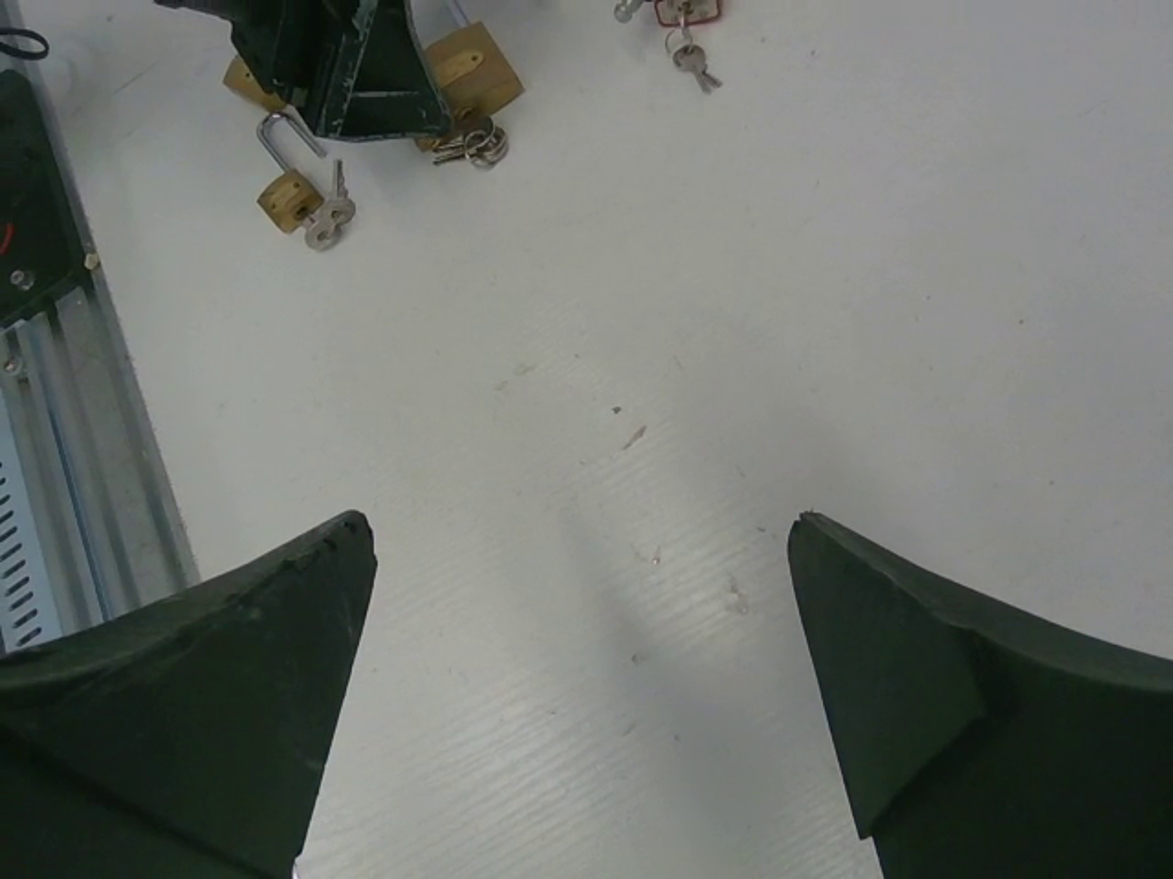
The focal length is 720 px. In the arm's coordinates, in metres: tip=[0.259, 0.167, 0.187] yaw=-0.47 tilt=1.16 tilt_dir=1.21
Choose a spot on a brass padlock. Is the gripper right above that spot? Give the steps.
Brass padlock: at (479, 81)
Where the gripper would land: (681, 585)
Gap right in the image ≈ -0.101 m
Gap up in the image ≈ 0.269 m
Image right, in the arm's axes = (cos(yaw), sin(yaw)) = (cos(-0.47), sin(-0.47)) = (0.892, -0.453)
Image up, in the arm's axes = (-sin(yaw), cos(yaw)) = (0.453, 0.892)
Move = gap right * image right + gap up * image up = -0.101 * (0.892, -0.453) + 0.269 * (0.453, 0.892) = (0.032, 0.286) m
Goal = tip + move = (0.259, 0.167) + (0.032, 0.286) = (0.291, 0.453) m
Length of the move = sqrt(0.032^2 + 0.286^2) = 0.288 m
Lined up (within 0.02 m)? 0.288 >= 0.02, so no
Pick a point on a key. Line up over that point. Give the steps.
Key: at (690, 59)
Where the gripper would land: (681, 585)
Gap right in the image ≈ 0.013 m
Gap up in the image ≈ 0.271 m
Image right, in the arm's axes = (cos(yaw), sin(yaw)) = (cos(-0.47), sin(-0.47)) = (0.892, -0.453)
Image up, in the arm's axes = (-sin(yaw), cos(yaw)) = (0.453, 0.892)
Move = gap right * image right + gap up * image up = 0.013 * (0.892, -0.453) + 0.271 * (0.453, 0.892) = (0.134, 0.236) m
Goal = tip + move = (0.259, 0.167) + (0.134, 0.236) = (0.393, 0.403) m
Length of the move = sqrt(0.134^2 + 0.236^2) = 0.271 m
Lined up before moving (within 0.02 m)? 0.271 >= 0.02, so no
